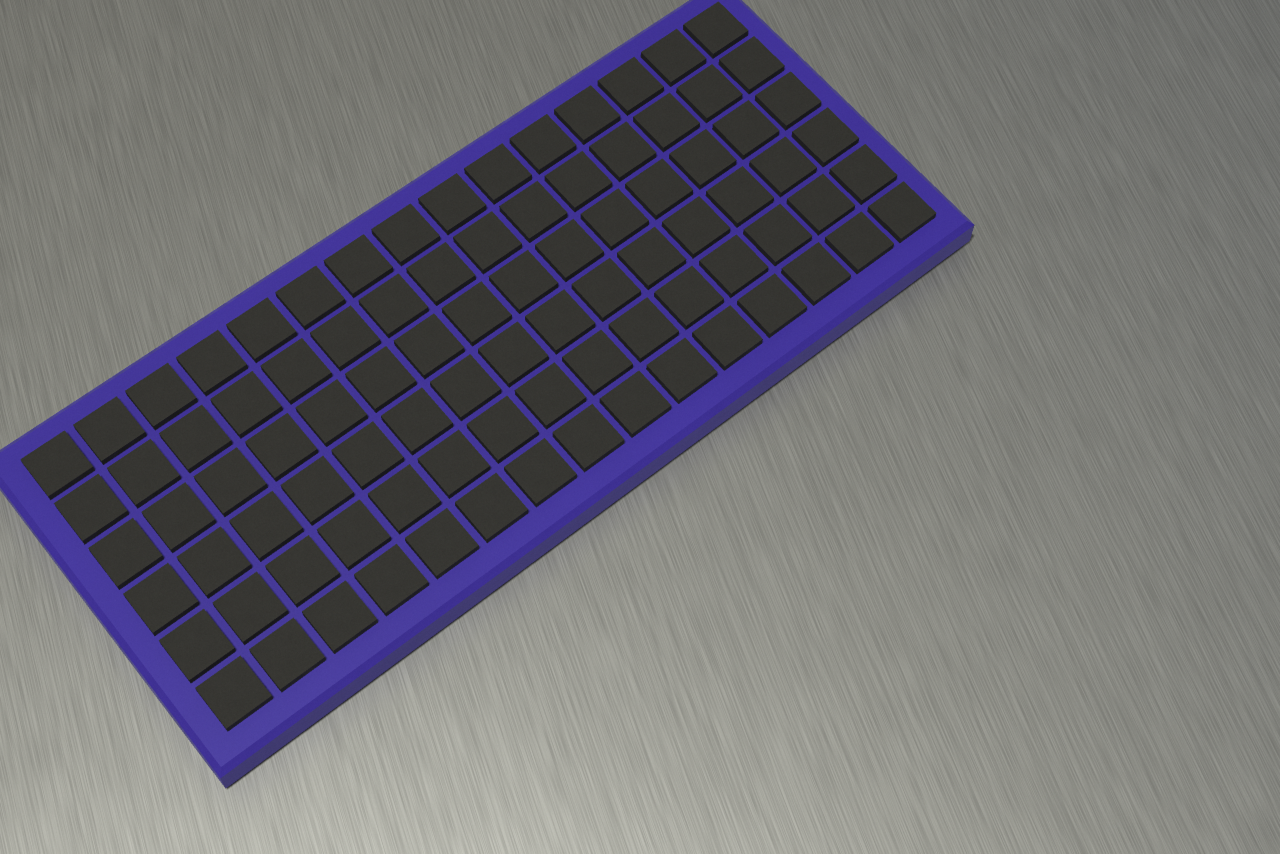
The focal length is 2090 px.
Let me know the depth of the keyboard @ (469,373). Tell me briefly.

Roughly 26.0 inches.

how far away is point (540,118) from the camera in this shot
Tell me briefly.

Close to 27.7 inches.

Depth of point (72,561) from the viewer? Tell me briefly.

I'd say 24.9 inches.

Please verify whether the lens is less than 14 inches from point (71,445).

No.

